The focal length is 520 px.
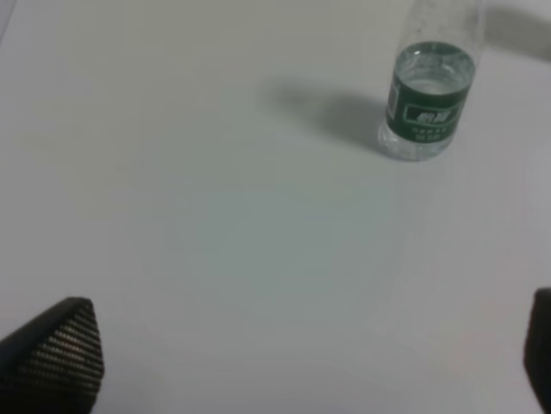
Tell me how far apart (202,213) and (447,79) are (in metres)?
0.215

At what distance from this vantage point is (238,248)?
16.18 inches

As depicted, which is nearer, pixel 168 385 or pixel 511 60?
pixel 168 385

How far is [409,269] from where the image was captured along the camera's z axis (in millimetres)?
397

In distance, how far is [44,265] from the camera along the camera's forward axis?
407mm

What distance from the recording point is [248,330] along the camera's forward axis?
373 millimetres

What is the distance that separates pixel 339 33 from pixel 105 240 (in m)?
0.322

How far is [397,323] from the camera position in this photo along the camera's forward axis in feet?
1.225

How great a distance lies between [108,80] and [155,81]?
4.8cm

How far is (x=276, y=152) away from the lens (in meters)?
0.465

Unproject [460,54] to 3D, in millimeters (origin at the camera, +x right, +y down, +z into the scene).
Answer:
(134, -108, 381)

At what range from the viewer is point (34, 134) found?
1.590 ft

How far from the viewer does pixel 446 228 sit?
0.415 m

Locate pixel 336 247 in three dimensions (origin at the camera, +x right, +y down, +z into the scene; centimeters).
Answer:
(4.8, 3.4, 40.8)

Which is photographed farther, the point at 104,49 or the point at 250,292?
the point at 104,49

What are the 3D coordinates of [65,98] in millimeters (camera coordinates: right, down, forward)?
(-202, -102, 511)

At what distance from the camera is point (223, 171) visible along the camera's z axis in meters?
0.454

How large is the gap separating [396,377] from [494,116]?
0.263 meters

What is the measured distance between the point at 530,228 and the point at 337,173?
6.20 inches

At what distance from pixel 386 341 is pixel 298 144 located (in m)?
0.190
